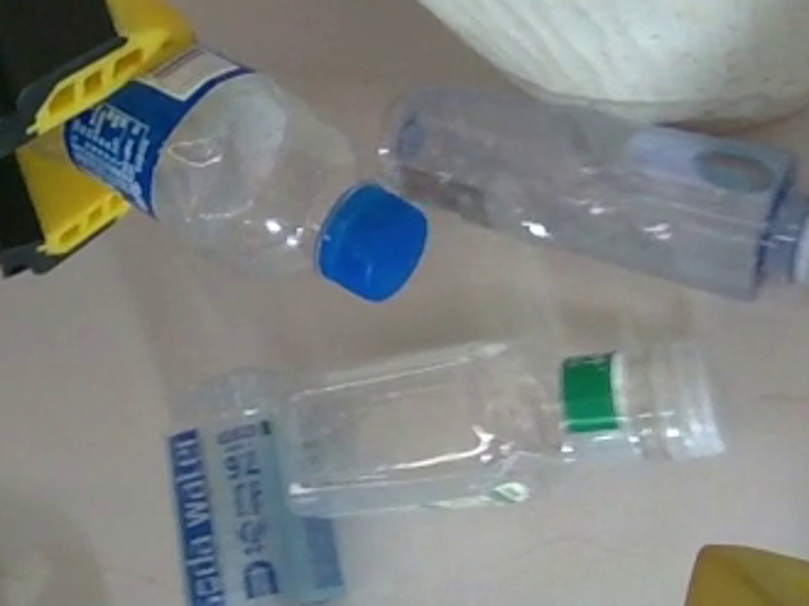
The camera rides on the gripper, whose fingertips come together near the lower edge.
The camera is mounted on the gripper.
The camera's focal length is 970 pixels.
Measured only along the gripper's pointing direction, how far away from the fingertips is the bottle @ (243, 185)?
184 mm
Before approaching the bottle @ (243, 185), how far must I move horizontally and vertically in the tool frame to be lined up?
19 mm left and 36 mm down
